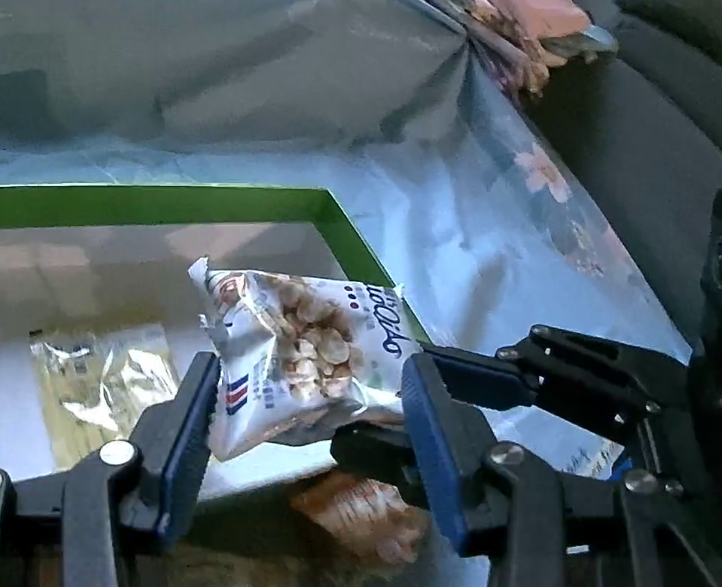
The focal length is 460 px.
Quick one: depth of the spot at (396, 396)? That's 5.0in.
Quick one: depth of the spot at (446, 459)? That's 3.2in.
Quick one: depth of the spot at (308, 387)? That's 4.5in.
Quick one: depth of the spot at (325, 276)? That's 13.9in.
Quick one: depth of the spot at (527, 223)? That's 25.3in.
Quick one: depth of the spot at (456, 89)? That's 26.6in.
